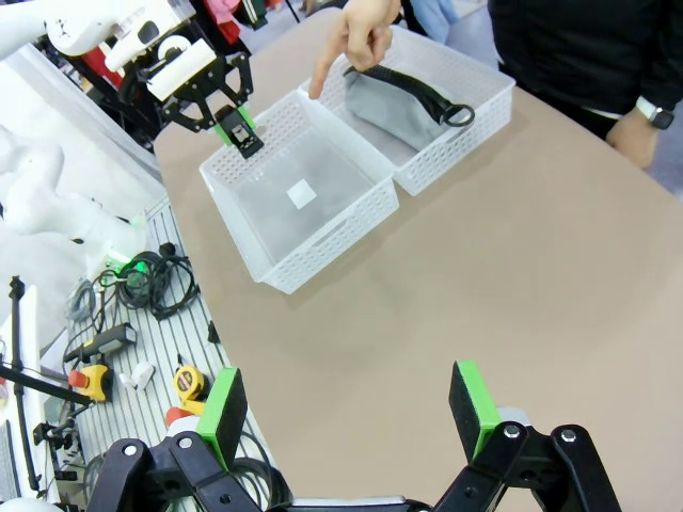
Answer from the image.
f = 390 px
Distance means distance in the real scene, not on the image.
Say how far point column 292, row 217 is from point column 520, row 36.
Somewhere around 47.6 centimetres.
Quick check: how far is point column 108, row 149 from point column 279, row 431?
roughly 186.6 centimetres
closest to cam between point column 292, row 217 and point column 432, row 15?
That's point column 292, row 217.
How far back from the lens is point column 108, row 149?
Maybe 169.5 centimetres.
